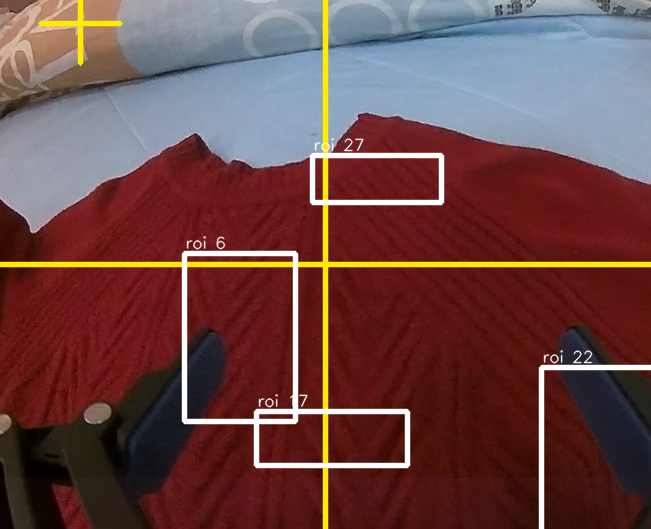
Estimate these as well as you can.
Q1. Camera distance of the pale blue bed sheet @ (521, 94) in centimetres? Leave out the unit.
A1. 30.3

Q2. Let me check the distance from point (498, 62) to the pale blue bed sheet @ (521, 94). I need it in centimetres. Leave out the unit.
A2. 7.2

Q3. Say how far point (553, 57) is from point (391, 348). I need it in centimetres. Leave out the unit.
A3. 36.9

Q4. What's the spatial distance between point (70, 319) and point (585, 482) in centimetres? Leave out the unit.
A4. 28.5

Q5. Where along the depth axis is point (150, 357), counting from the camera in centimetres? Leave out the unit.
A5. 19.6

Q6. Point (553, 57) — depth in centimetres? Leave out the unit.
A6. 33.9

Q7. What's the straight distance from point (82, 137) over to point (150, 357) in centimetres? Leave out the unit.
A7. 37.9

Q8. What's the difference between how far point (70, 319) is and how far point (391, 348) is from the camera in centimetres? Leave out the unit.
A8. 4.8

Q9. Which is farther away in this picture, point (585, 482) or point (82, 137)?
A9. point (82, 137)

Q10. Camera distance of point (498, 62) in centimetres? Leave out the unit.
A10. 34.8

